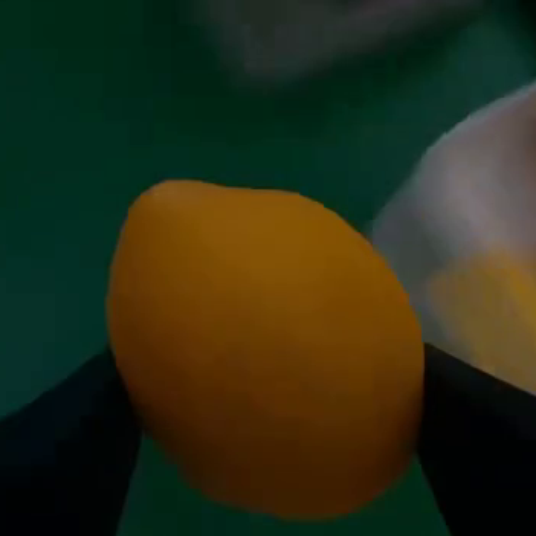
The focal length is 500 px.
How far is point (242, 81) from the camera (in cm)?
25.4
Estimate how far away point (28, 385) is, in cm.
20.7
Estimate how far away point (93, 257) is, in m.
0.224
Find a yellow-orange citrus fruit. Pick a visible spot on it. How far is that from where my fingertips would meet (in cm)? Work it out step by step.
Where the fingertips would meet: pixel (278, 362), depth ~ 10.9 cm
Yellow-orange citrus fruit: pixel (264, 329), depth ~ 7.6 cm
Forward = object depth - fingertip depth = 7.6 - 10.9 = -3.3 cm
Right of the fingertips ~ -0.5 cm
Down from the fingertips ~ -1.1 cm
Straight-line distance = sqrt(forward**2 + right**2 + down**2) = sqrt((-3.3)**2 + (-0.5)**2 + (-1.1)**2) = 3.5 cm
